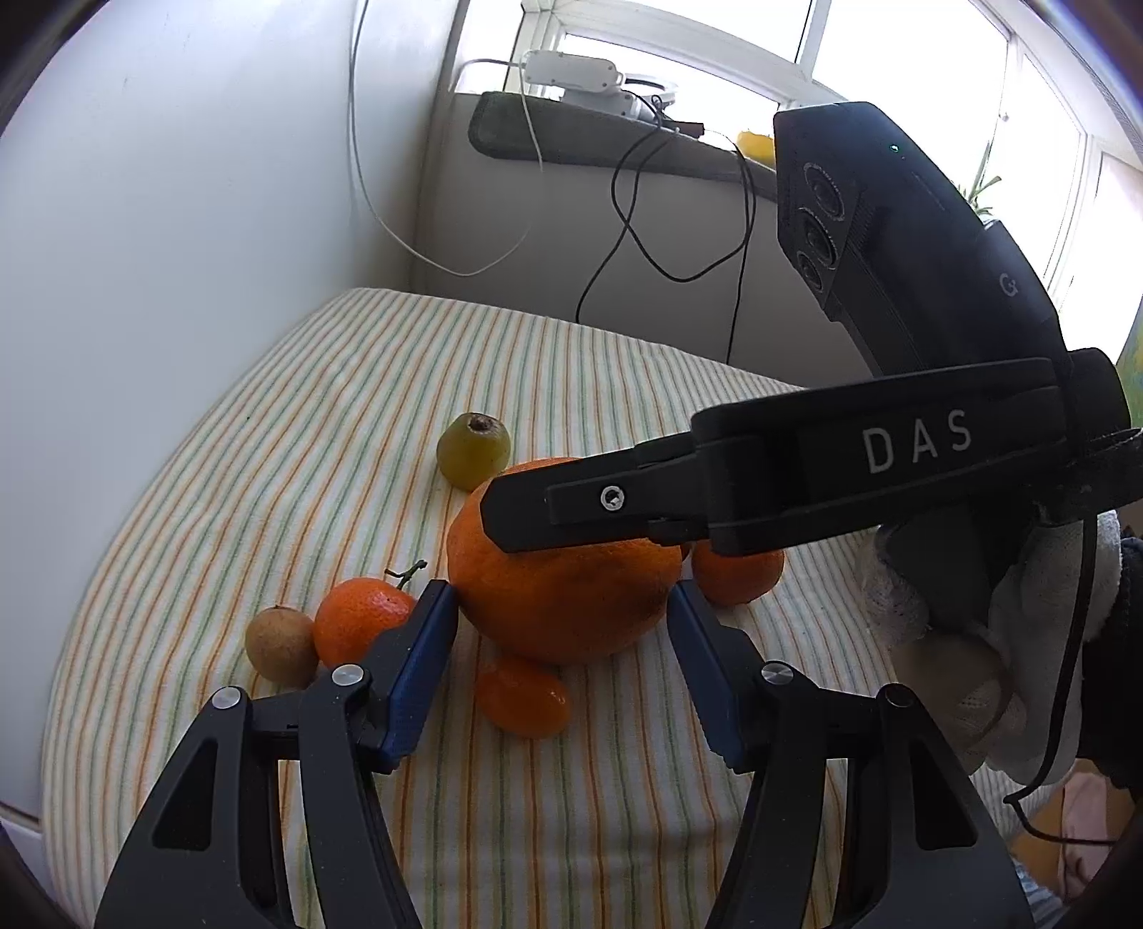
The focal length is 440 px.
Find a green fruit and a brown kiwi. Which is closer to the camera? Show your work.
Green fruit: pixel (473, 451), depth: about 17.9 cm
Brown kiwi: pixel (281, 645), depth: about 9.8 cm
Depths: 9.8 < 17.9
Closer: brown kiwi
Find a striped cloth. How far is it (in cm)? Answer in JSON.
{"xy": [286, 458], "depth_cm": 17.5}
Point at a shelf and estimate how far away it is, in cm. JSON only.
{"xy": [608, 136], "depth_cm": 37.5}
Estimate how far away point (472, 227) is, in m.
0.446
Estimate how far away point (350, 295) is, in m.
0.300
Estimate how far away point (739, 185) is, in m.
0.397
